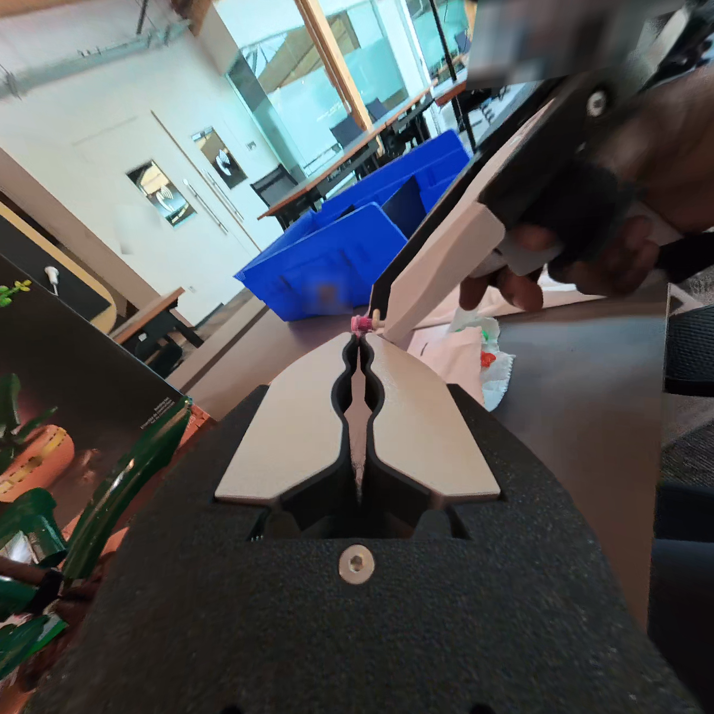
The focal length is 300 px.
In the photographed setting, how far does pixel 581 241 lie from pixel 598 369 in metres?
0.093

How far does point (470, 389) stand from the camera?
167mm

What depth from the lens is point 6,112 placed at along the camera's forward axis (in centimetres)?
310.3

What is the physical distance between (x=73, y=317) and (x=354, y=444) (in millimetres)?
295

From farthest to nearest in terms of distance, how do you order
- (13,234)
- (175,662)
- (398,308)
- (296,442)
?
(13,234) > (398,308) > (296,442) > (175,662)

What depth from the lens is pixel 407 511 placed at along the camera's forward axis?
0.070 meters

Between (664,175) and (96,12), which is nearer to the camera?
(664,175)

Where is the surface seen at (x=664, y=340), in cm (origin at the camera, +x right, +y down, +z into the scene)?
(16.1, -0.9, 15.7)

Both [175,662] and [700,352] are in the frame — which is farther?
[700,352]

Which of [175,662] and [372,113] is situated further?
[372,113]

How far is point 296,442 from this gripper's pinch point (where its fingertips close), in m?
0.076

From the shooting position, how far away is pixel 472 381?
0.169 m

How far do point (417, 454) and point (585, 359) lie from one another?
0.156 m

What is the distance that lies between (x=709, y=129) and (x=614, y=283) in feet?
0.187

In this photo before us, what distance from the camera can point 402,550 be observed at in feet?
0.169

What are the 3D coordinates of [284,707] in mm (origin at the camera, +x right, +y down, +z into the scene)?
(-9, 43, 37)

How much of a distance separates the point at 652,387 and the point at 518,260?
0.101m

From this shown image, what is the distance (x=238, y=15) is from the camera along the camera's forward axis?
408.6 centimetres

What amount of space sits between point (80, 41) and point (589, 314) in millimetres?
5775

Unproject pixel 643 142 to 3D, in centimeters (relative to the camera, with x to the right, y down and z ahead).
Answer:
(10.1, -7.6, 10.6)

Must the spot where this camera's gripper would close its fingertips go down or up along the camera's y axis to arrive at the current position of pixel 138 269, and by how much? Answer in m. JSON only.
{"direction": "up", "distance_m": 1.147}

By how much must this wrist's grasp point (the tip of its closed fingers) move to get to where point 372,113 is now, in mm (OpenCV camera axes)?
(219, -3366, 4010)

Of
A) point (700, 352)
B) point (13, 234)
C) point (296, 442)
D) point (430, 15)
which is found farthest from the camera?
point (430, 15)

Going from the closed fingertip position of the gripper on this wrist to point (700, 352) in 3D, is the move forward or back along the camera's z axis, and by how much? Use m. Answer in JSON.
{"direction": "forward", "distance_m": 0.055}

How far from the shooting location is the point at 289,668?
0.040 m

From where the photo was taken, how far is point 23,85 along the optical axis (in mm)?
3076

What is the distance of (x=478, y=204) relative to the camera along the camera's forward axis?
0.096 m
